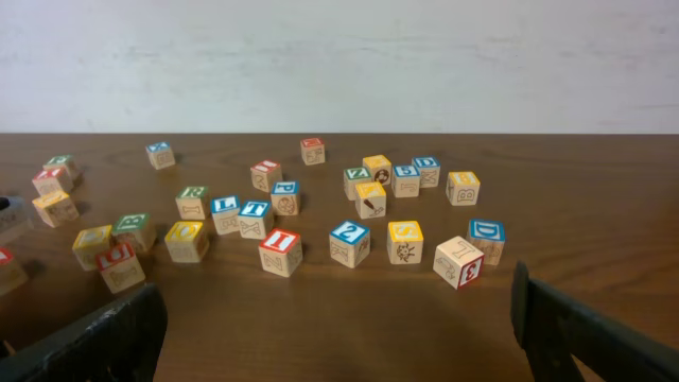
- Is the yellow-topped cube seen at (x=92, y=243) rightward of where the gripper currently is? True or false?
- False
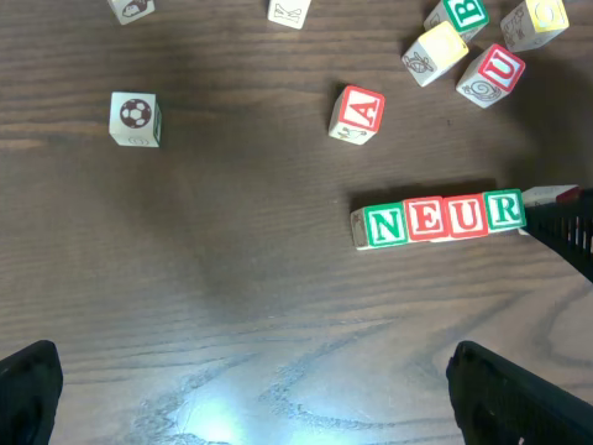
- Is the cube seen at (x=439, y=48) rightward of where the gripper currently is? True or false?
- True
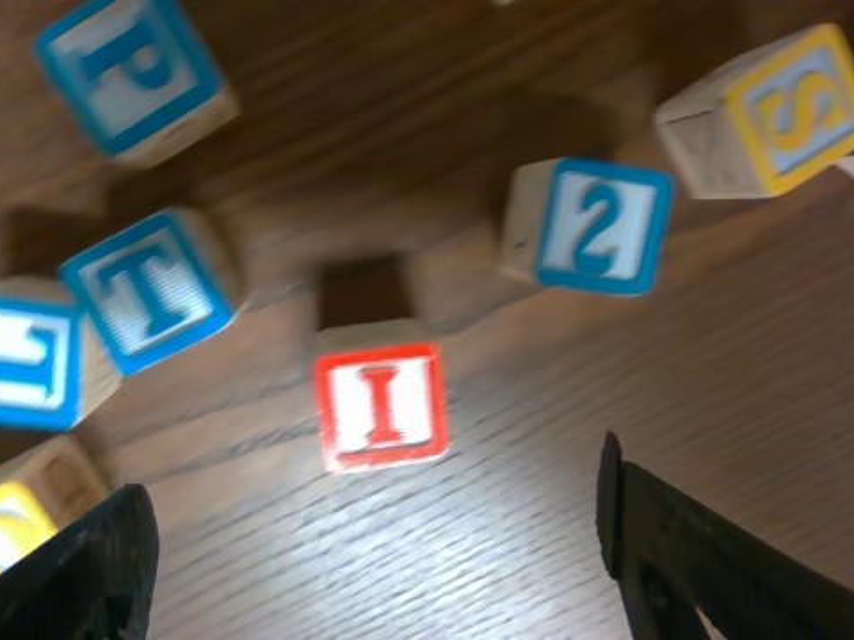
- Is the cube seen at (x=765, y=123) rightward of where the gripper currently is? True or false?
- True
